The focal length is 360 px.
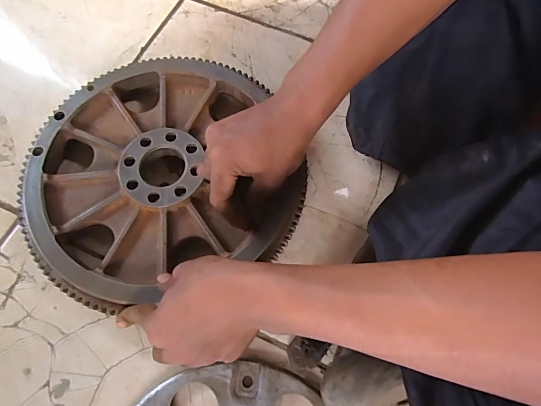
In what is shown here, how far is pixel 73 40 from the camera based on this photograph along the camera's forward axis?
52.3 cm

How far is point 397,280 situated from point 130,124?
35.8 cm

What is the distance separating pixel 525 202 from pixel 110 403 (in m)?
0.43

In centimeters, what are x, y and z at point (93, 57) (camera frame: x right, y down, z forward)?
(-25.3, -20.7, 51.3)

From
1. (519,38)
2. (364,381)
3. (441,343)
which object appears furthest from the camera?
(519,38)

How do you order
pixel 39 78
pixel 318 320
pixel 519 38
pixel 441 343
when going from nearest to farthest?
1. pixel 441 343
2. pixel 318 320
3. pixel 519 38
4. pixel 39 78

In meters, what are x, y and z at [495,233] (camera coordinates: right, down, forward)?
(0.180, 0.024, 0.287)

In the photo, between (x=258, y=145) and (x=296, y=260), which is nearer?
(x=258, y=145)

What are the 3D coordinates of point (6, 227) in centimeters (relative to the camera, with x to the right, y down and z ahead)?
(-31.3, 2.9, 42.6)

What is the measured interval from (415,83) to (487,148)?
95 millimetres

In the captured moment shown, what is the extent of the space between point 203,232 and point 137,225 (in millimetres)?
72

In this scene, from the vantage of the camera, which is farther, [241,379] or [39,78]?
[39,78]

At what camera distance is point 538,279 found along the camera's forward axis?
0.19 metres

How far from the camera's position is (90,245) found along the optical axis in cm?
42.1

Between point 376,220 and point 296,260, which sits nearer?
point 376,220

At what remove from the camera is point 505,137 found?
345 mm

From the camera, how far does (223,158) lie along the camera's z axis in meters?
0.32

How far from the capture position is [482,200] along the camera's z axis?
0.31 m

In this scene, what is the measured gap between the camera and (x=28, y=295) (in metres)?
0.40

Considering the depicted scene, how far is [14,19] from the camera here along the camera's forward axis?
0.53 meters

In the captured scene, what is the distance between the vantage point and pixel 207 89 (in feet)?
1.51

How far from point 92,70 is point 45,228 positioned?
0.25 metres

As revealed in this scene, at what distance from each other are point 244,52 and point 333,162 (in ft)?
0.71
